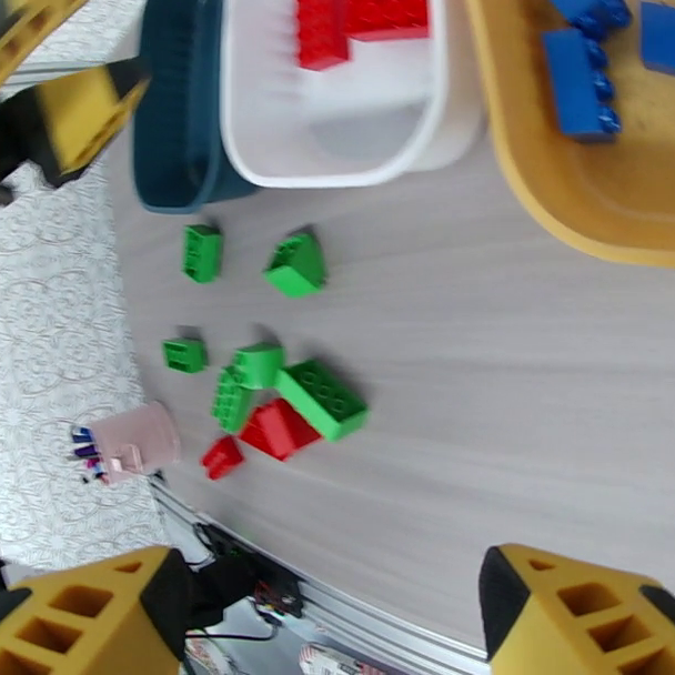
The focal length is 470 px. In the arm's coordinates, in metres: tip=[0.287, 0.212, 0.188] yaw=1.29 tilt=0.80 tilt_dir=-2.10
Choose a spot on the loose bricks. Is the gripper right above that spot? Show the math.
Loose bricks: pixel (321, 398)
Spot straight below the gripper: (595, 366)
Error right in the image ~ -0.176 m
Error up in the image ~ -0.061 m
Image right, in the arm's axes = (cos(yaw), sin(yaw)) = (cos(1.29), sin(1.29)) = (0.277, 0.961)
Image up, in the arm's axes = (-sin(yaw), cos(yaw)) = (-0.961, 0.277)
Move = error right * image right + error up * image up = -0.176 * (0.277, 0.961) + (-0.061) * (-0.961, 0.277) = (0.010, -0.186) m
Target = tip + move = (0.287, 0.212) + (0.010, -0.186) = (0.297, 0.026) m
Length of the move = sqrt(0.010**2 + (-0.186)**2) = 0.186 m
Lined up (within 0.02 m)? 0.186 >= 0.02, so no
